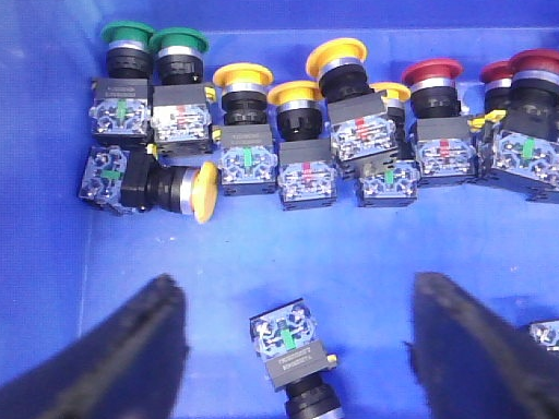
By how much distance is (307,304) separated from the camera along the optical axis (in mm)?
327

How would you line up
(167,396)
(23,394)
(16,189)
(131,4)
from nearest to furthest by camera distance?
(23,394) → (167,396) → (16,189) → (131,4)

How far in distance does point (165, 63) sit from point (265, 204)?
109 millimetres

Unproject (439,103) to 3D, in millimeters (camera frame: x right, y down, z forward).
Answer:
(100, -67, 332)

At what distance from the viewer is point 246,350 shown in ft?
1.050

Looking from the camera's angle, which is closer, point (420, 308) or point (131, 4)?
point (420, 308)

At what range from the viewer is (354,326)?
323mm

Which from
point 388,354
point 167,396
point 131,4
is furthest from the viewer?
point 131,4

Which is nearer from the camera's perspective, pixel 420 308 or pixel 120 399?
pixel 120 399

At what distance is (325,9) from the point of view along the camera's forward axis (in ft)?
1.149

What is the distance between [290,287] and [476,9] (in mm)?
222

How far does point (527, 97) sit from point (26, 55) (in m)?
0.269

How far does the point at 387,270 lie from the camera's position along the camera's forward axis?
13.12 inches

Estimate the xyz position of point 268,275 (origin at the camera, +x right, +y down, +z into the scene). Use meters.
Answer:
(-0.007, 0.041, 0.332)

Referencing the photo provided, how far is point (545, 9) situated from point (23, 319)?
36.4 cm

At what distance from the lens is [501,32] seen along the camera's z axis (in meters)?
0.372

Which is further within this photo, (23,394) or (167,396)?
(167,396)

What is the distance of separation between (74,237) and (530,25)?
1.093ft

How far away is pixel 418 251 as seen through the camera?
0.336 m

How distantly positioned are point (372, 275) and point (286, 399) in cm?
8.9

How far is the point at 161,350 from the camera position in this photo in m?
0.102

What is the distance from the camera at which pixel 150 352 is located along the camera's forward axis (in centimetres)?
9.6

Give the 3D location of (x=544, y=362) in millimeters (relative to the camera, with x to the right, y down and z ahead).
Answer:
(39, 23, 80)
